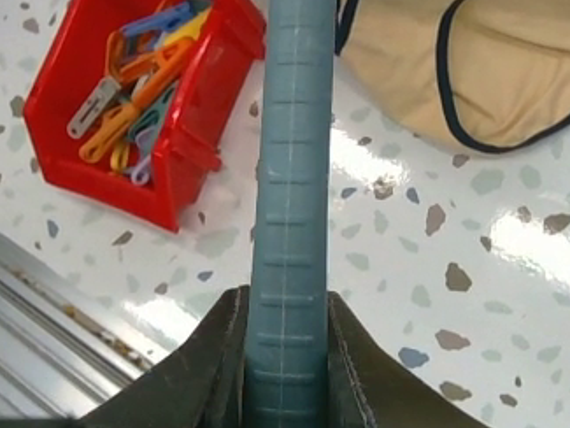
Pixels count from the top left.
(1) Compare the depth of pixel (106,16) and pixel (269,256); which is closer to the camera?
(A) pixel (106,16)
(B) pixel (269,256)
Solution: B
(2) In three-dimensional space, how far apart are pixel (269,256) and pixel (23,378)?
(A) 472 mm
(B) 777 mm
Solution: A
(3) Please tell me the depth of pixel (23,378) as seen from the camera.
(A) 262 mm
(B) 517 mm
Solution: B
(4) How far is pixel (241,237) from where the picture was taken?
(A) 232 mm
(B) 486 mm
Solution: B
(5) What depth does the camera see pixel (13,263) at?
(A) 545 mm
(B) 5480 mm
(C) 2539 mm
(D) 1176 mm
Solution: A
(6) Can you measure pixel (13,263) to pixel (106,16)?
(A) 417 mm
(B) 206 mm
(C) 102 mm
Solution: B
(7) Let me know the depth of pixel (377,20).
(A) 470 mm
(B) 238 mm
Solution: A
